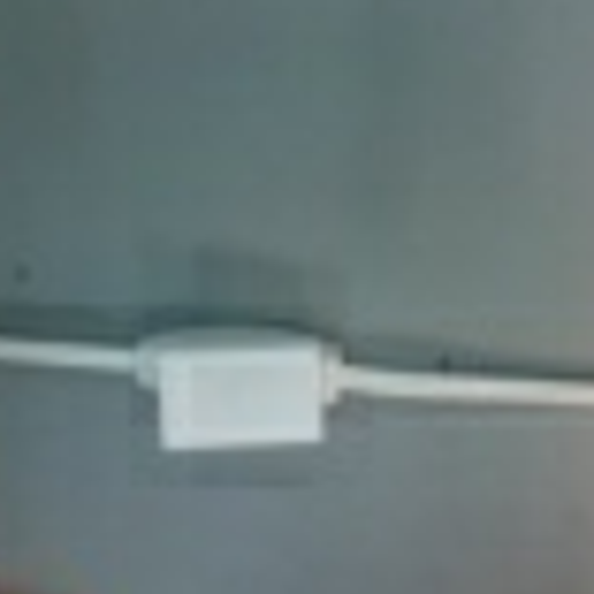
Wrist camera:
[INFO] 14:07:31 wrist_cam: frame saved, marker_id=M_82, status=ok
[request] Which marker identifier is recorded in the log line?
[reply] The marker identifier recorded in the log line is M_82.
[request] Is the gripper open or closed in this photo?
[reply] This cannot be determined, as the gripper's fingers are not clearly visible in the photo.
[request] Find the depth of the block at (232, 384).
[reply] I'd estimate 0.315 m.
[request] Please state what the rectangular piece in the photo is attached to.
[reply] The rectangular piece is attached to a cable, which extends from both of its ends.
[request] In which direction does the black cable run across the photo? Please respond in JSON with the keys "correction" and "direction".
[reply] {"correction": "The cable is white, not black.", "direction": "from the left side to the right side"}
